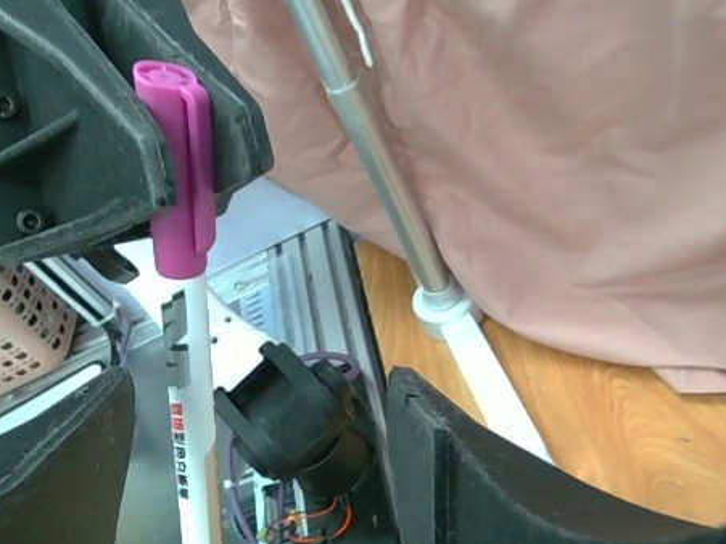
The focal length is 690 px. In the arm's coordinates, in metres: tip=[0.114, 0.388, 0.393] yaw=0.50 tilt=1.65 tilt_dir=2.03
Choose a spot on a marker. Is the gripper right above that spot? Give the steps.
Marker: pixel (184, 395)
Where the gripper would land: (259, 383)
Error right in the picture ≈ -0.019 m
Error up in the picture ≈ 0.002 m
Picture right, in the arm's axes = (cos(yaw), sin(yaw)) = (cos(0.50), sin(0.50)) = (0.878, 0.479)
Picture up, in the arm's axes = (-sin(yaw), cos(yaw)) = (-0.479, 0.878)
Move = error right · picture right + error up · picture up = -0.019 · (0.878, 0.479) + 0.002 · (-0.479, 0.878) = (-0.018, -0.007) m
Goal = tip + move = (0.114, 0.388) + (-0.018, -0.007) = (0.096, 0.381) m
Length of the move = √((-0.018)² + (-0.007)²) = 0.019 m
Lined up (within 0.02 m)? 0.019 < 0.02, so yes
